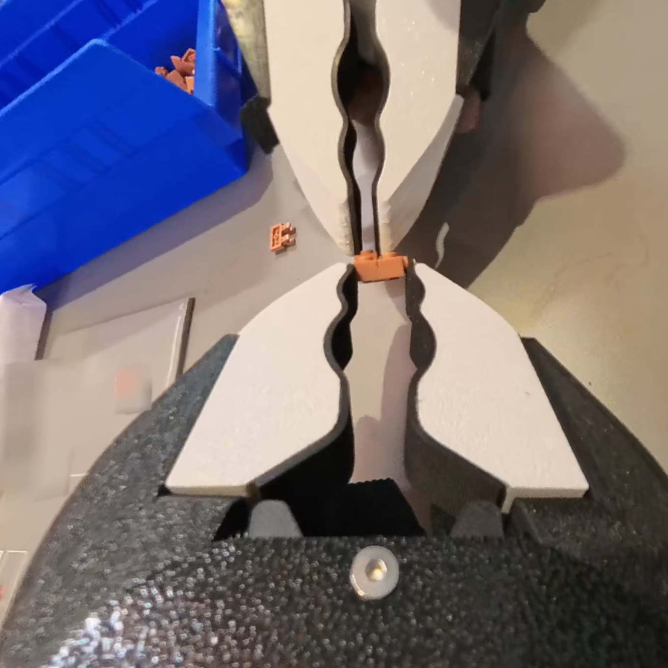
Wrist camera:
Tell me how far into the scene the point at (498, 21) sits, measured from the camera. ~20 cm
Guess how far the point at (504, 135) is from the lens. ~17 cm
distance from camera to the point at (206, 234)? ~27 cm
Depth to the point at (265, 136), please. ~19 cm
Which one is more in the foreground, the point at (640, 41) or the point at (5, 256)? the point at (640, 41)
Tell me the distance between the camera and the point at (593, 499). ~6 cm
